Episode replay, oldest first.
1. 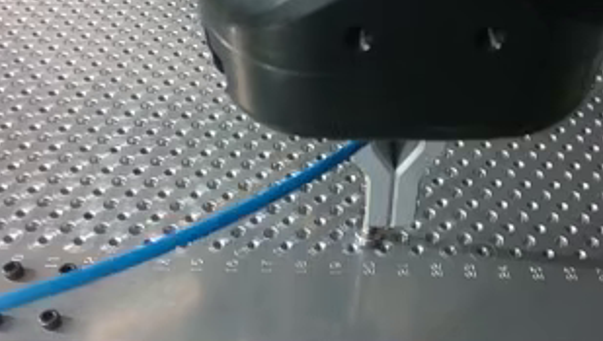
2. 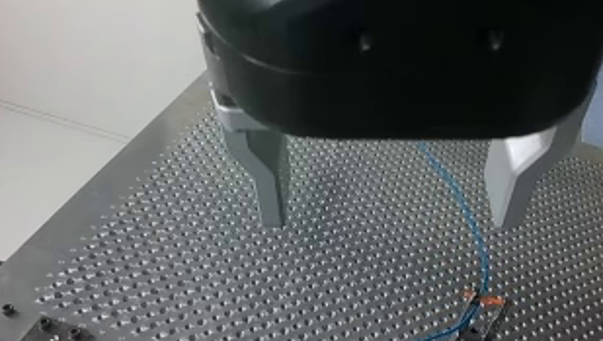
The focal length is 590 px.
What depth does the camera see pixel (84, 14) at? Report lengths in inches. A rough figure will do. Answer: It's 69 in away.
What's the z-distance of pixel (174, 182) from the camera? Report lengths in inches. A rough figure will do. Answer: 30 in or so.
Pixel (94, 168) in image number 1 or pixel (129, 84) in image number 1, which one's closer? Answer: Pixel (94, 168) in image number 1 is closer to the camera.
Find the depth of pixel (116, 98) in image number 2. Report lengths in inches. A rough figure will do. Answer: Maybe 75 in.
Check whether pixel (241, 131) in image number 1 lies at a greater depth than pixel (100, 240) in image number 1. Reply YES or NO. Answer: YES
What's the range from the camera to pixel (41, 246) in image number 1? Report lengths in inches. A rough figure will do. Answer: Looks like 14 in.
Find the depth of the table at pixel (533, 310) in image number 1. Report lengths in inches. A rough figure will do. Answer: Maybe 13 in.
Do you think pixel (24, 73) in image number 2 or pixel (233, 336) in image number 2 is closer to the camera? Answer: That's pixel (233, 336) in image number 2.
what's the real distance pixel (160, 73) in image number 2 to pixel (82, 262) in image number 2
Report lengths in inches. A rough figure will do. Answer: Straight line: 48 in.
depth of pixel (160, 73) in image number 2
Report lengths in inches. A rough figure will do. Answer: 71 in from the camera.
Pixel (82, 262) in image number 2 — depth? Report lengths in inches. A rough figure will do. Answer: Pixel (82, 262) in image number 2 sits about 25 in away.
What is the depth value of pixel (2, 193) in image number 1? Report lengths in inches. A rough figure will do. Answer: Depth: 15 in.
